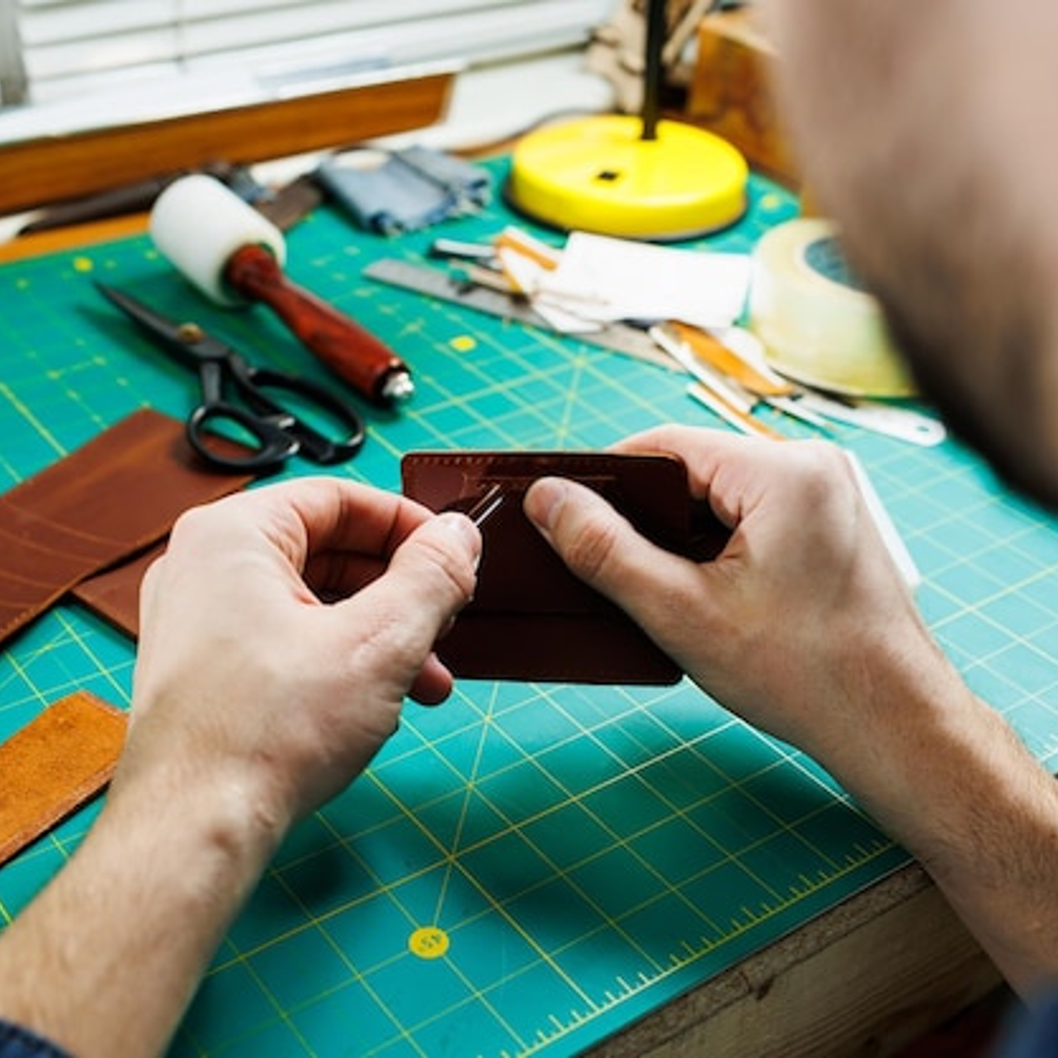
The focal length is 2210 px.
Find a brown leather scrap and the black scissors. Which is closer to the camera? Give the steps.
Brown leather scrap: pixel (1, 800), depth ≈ 99.0 cm
Black scissors: pixel (247, 399), depth ≈ 123.7 cm
Depths: 99.0 < 123.7
Closer: brown leather scrap
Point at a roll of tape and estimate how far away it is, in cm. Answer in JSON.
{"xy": [820, 315], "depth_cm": 127.6}
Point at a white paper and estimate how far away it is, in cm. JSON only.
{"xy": [648, 282], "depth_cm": 135.9}
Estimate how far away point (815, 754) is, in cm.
101.2
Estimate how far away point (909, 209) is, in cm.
76.8
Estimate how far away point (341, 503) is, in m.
1.011
